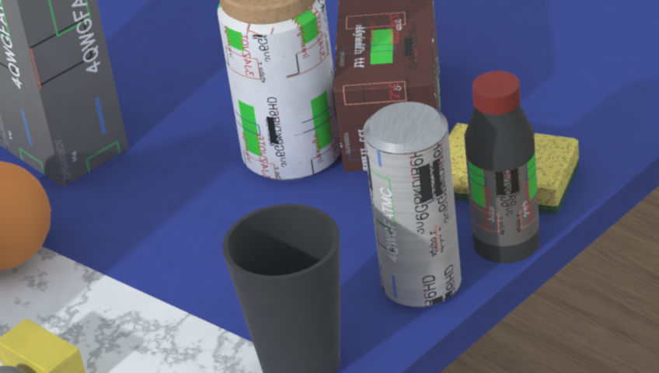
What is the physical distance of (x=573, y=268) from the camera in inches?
91.44

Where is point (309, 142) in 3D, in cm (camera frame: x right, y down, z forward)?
(-1.4, -3.1, 133.5)

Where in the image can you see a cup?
(292, 301)

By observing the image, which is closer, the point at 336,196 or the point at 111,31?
the point at 336,196

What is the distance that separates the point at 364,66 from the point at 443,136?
19.0 centimetres

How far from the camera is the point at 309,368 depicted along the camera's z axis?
1.170 meters

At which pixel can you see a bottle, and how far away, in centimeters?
(501, 172), 121.2 centimeters

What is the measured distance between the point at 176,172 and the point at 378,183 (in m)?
0.252

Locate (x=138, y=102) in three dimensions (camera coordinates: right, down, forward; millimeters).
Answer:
(-148, -65, 1459)

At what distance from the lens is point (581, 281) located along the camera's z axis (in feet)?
7.550

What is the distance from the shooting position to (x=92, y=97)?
4.478 feet

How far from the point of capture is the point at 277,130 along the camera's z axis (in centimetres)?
132.4

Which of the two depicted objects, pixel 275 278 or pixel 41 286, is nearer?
pixel 275 278

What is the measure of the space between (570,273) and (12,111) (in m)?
1.085

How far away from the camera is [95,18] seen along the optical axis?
1337 mm

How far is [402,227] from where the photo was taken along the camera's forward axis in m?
1.187

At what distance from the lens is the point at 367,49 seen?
135.2 cm

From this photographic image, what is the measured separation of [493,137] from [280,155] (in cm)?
19.6

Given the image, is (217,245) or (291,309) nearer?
(291,309)
